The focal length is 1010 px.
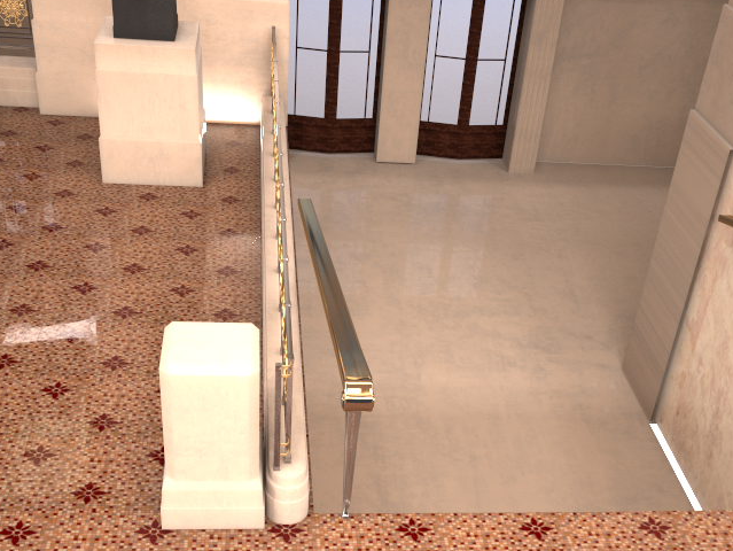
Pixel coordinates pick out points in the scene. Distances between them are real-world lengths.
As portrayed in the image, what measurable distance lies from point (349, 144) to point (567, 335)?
19.3 feet

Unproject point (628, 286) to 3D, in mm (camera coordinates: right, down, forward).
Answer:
(3430, 145, 13338)

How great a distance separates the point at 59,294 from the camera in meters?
6.04

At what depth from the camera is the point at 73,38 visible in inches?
329

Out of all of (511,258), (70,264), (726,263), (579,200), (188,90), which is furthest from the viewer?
(579,200)

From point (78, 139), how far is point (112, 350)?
3116 millimetres

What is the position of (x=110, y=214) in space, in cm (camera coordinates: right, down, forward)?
(-172, -40, 704)

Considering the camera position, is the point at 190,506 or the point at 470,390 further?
the point at 470,390

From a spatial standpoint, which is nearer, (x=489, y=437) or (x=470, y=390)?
(x=489, y=437)

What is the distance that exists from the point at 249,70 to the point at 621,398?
530 cm

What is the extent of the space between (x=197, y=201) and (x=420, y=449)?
3760mm

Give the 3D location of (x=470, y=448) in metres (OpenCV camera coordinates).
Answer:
(1.04, 1.71, 9.93)

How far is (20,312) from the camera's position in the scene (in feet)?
19.1

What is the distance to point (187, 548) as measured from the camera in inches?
165

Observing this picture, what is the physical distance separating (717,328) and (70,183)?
18.9ft

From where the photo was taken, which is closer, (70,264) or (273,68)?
(70,264)

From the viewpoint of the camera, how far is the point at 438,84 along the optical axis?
1626 cm

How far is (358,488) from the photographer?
9.25m

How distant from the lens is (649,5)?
1609 centimetres

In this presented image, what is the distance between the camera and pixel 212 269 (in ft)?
21.2

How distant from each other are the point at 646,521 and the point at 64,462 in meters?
2.72

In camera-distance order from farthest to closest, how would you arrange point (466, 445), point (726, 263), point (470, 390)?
point (470, 390) > point (466, 445) > point (726, 263)

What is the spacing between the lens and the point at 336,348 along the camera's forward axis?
14.5ft
